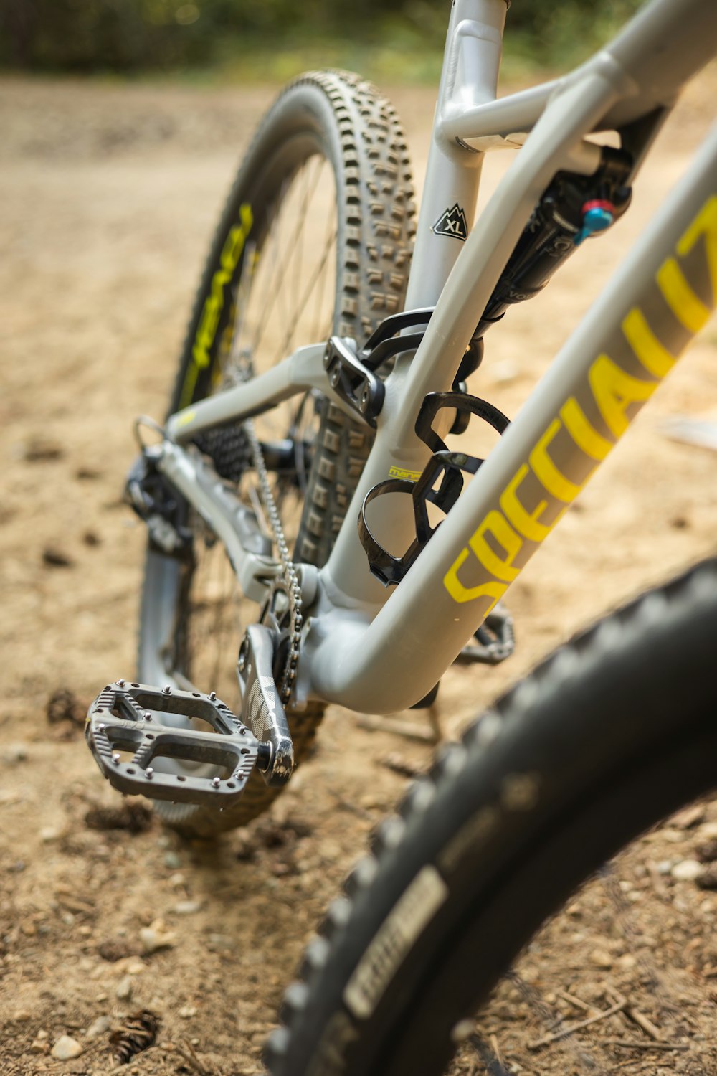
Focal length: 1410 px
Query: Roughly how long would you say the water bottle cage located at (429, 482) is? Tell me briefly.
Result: Roughly 14.4 centimetres.
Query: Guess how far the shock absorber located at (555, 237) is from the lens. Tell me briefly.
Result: It's 87.8 centimetres away.
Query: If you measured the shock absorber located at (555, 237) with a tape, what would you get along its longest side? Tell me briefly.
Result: Roughly 17.5 centimetres at its longest.
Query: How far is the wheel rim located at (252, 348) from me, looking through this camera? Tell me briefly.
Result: The depth is 141.5 centimetres.
